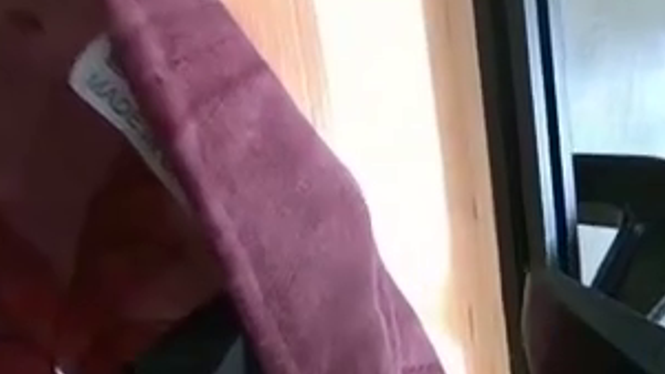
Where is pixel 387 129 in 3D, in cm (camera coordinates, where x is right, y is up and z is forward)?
(1.6, 1.7, 20.7)

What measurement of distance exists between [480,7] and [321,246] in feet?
0.51

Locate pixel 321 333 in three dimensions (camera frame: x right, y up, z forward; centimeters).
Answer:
(-0.1, -1.9, 9.3)

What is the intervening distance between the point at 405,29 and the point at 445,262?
0.239ft

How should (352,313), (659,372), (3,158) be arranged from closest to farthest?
(659,372) → (352,313) → (3,158)

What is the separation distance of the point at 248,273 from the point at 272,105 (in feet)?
0.08

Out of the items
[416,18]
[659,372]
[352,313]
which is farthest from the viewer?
[416,18]

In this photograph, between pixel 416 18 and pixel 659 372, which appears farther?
pixel 416 18

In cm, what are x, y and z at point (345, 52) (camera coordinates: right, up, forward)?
(0.4, 3.7, 19.7)

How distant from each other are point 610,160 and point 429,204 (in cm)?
10.8

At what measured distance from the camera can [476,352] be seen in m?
0.23

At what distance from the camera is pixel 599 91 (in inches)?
71.63

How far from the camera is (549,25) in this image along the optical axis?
236mm

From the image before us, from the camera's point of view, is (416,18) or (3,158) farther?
(416,18)

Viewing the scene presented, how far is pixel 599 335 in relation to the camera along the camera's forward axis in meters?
0.08

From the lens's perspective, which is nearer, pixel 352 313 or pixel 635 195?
pixel 352 313

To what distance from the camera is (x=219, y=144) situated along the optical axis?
0.290ft

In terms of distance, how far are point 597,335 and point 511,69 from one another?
163 mm

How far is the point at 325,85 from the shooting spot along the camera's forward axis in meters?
0.19

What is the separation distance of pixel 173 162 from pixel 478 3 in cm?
16.8

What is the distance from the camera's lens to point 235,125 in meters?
0.09

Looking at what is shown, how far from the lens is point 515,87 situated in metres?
0.23

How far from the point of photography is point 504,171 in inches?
9.47
